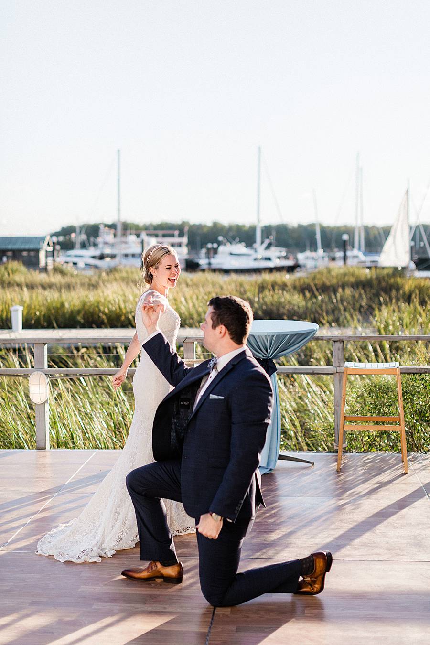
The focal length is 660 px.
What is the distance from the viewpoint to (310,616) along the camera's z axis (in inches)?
103

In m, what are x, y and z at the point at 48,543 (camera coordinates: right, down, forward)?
(-0.83, 1.11, 3.29)

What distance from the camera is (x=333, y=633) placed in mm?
2480

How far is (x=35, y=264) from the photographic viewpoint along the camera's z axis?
53.4 meters

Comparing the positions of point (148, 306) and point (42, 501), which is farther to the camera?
point (42, 501)

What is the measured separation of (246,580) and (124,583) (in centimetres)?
65

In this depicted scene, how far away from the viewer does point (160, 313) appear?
3.13 m

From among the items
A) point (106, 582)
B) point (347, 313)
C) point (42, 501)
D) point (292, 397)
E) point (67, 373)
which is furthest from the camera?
point (347, 313)

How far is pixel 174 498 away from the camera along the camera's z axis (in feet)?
9.11

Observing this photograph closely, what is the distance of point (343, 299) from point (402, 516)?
11443 mm

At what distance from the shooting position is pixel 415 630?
249cm

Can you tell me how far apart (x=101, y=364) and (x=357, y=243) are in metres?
39.5

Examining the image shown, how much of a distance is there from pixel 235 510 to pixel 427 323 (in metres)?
7.19

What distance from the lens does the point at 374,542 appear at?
3322mm

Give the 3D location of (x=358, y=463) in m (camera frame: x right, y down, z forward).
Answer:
(1.02, 1.00, 4.69)

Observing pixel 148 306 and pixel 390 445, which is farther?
pixel 390 445

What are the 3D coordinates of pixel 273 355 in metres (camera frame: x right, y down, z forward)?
(0.39, 0.22, 4.36)

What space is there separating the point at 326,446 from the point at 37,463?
2.30 meters

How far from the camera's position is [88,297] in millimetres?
14641

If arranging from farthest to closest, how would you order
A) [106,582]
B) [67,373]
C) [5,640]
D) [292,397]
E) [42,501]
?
[292,397] → [67,373] → [42,501] → [106,582] → [5,640]

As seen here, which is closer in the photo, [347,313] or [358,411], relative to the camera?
[358,411]

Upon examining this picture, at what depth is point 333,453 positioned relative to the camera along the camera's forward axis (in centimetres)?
498

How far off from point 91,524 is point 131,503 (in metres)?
0.24
